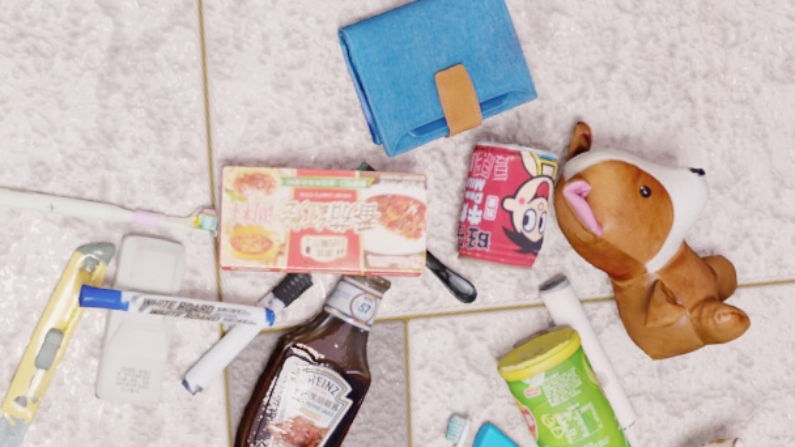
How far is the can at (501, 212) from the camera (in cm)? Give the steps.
Opposite edges: (516, 145), (496, 263)
Physical size across the view ~ 9.3 cm
Size in the image = sqrt((516 - 496)**2 + (263 - 145)**2) = 120 px
Focal length ~ 1200 px
Distance from the camera = focal length * physical size / size in the image = 1200 * 9.3 / 120 = 93.0 cm
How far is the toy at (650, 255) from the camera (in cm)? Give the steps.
Opposite edges: (583, 121), (658, 359)
Physical size across the view ~ 19.6 cm
Size in the image = sqrt((658 - 583)**2 + (359 - 121)**2) = 250 px
Distance from the camera = focal length * physical size / size in the image = 1200 * 19.6 / 250 = 94.1 cm
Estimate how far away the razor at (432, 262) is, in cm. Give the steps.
Opposite edges: (357, 167), (474, 302)
Physical size across the view ~ 13.9 cm
Size in the image = sqrt((474 - 357)**2 + (302 - 167)**2) = 179 px
Distance from the camera = focal length * physical size / size in the image = 1200 * 13.9 / 179 = 93.2 cm
